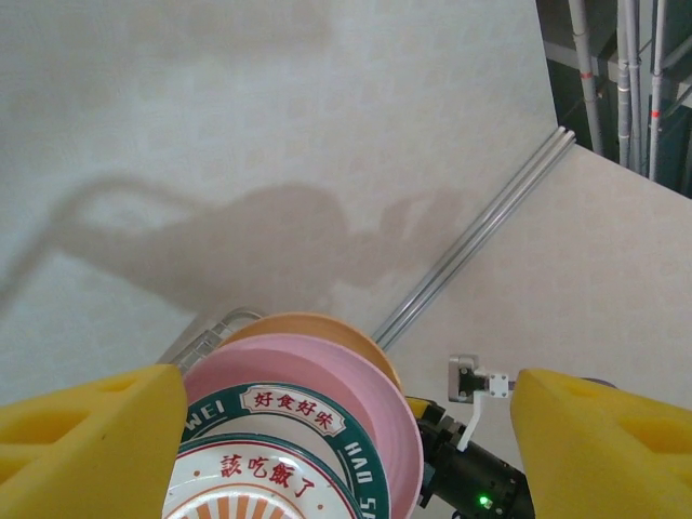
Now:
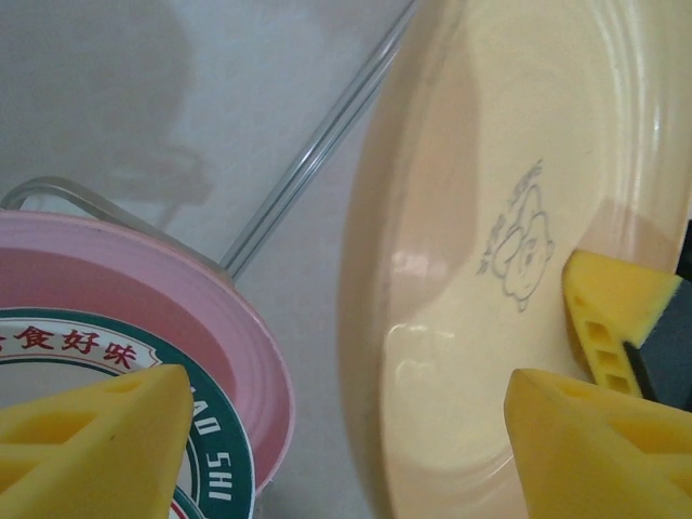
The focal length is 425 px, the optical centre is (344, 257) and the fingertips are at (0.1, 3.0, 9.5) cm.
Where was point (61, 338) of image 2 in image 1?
[297, 404]
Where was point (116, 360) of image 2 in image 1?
[320, 423]
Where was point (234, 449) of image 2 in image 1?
[379, 497]
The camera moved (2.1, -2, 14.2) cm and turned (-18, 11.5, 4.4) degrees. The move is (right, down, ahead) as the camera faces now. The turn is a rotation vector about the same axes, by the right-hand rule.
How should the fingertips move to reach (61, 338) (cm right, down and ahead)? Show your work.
Same point in image 1: (297, 404)
Lens distortion: small
With the camera's turn undone = (297, 404) rotated by (18, -11.5, -4.4) degrees = (219, 274)
Parallax in x = 219 − 61 = 158 px
Pixels from centre = 219 − 344 = -125 px
Depth = (focal length × move right − pixels from centre × move ahead) ÷ parallax = (425 × 2.1 − (-125) × 14.2) ÷ 158 = (892.5 − (-1775)) ÷ 158 = 2667.5 ÷ 158 = 16.9 cm
Right of the camera ≈ -11.4 cm
Down from the camera ≈ 3.3 cm
Offset = (right, down, depth) − fingertips = (-11.4, 3.3, 16.9) − (0.1, 3.0, 9.5) = (-11.5, 0.3, 7.4) cm
Would closing now pinch that exact spot? no
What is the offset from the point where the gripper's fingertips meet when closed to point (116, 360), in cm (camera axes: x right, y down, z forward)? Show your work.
Same point in image 1: (320, 423)
Lens distortion: small
With the camera's turn undone = (320, 423) rotated by (18, -11.5, -4.4) degrees = (244, 289)
Parallax in x = 244 − 116 = 128 px
Pixels from centre = 244 − 344 = -100 px
Depth = (focal length × move right − pixels from centre × move ahead) ÷ parallax = (425 × 2.1 − (-100) × 14.2) ÷ 128 = (892.5 − (-1420)) ÷ 128 = 2312.5 ÷ 128 = 18.1 cm
Right of the camera = (x − centre x) × depth ÷ focal length = (116 − 344) × 18.1 ÷ 425 = -9.7 cm
Down from the camera = (y − centre y) × depth ÷ focal length = (360 − 257) × 18.1 ÷ 425 = 4.4 cm
Offset = (right, down, depth) − fingertips = (-9.7, 4.4, 18.1) − (0.1, 3.0, 9.5) = (-9.8, 1.4, 8.6) cm
Would closing now pinch that exact spot? no
